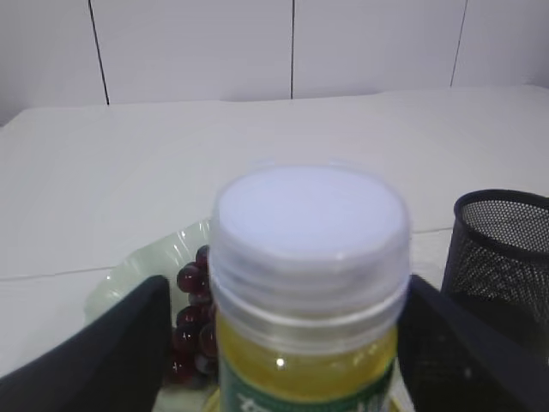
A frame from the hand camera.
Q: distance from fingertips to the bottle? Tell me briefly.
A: The gap between the jaw tips and the bottle is about 5.4 cm.
